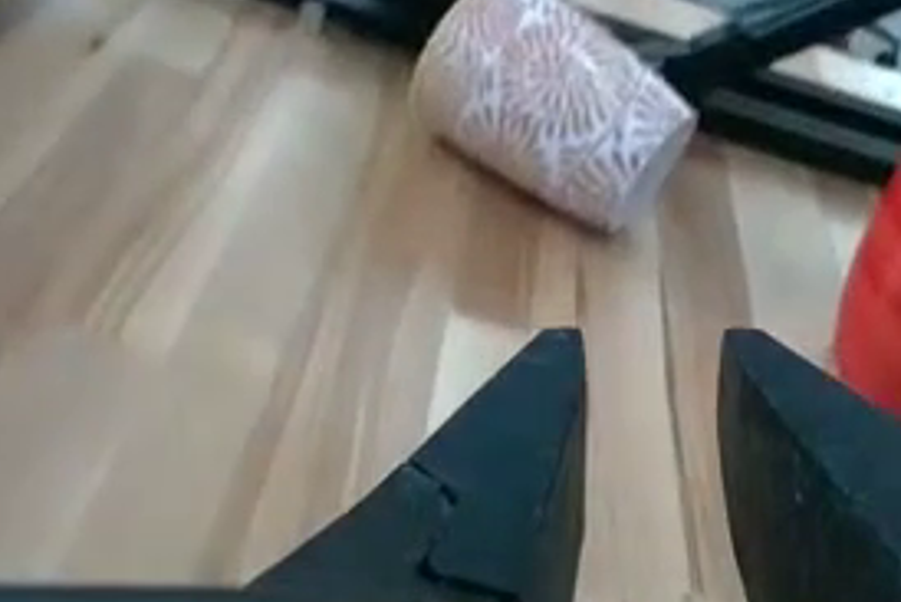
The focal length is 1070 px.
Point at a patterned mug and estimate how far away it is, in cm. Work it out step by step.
Location: (540, 97)
Endpoints: (501, 173), (606, 30)
Size in pixels = sqrt((606 - 501)^2 + (173 - 30)^2) = 177 px
Actual size: about 7.8 cm
Depth = focal length * actual size / size in pixels = 1070 * 7.8 / 177 = 47.2 cm
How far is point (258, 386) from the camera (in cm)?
34.9
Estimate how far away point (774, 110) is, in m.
0.608
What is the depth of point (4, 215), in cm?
37.3
